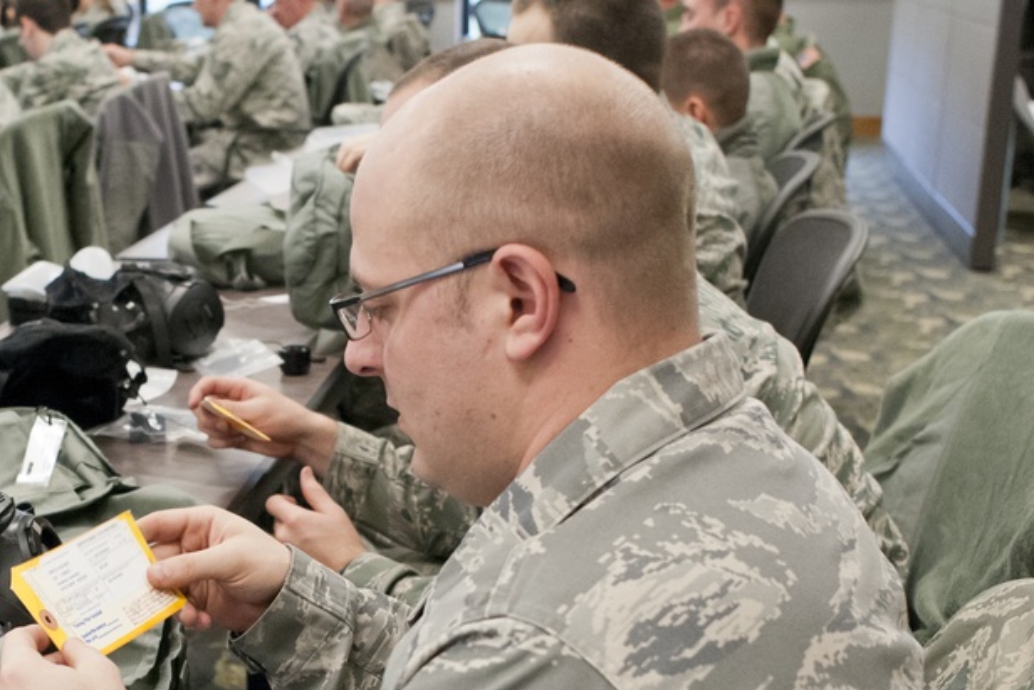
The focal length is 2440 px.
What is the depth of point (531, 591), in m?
1.350
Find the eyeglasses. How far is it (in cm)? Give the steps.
Position in the image: (358, 299)
Endpoints: (334, 313), (561, 272)
Span in the image = √((561 - 334)² + (313 - 272)²) = 231 px
Physical span ≈ 15.0 cm
Distance = focal length · physical span / span in the image = 2440 · 15.0 / 231 = 158.4 cm
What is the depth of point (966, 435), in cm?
211.4
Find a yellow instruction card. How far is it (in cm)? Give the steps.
Position in the image: (94, 586)
Endpoints: (14, 591), (182, 596)
Span in the image = √((182 - 14)² + (596 - 591)²) = 168 px
Physical span ≈ 12.2 cm
Distance = focal length · physical span / span in the image = 2440 · 12.2 / 168 = 177.2 cm
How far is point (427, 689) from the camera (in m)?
1.351
